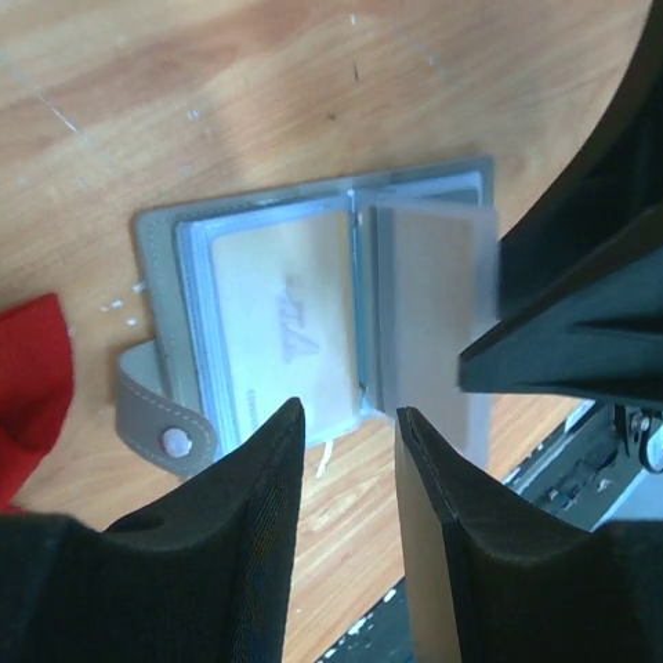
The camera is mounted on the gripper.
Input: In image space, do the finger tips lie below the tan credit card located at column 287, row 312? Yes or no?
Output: Yes
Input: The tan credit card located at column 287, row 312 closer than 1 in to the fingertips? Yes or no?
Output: No
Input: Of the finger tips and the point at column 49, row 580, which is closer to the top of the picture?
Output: The finger tips
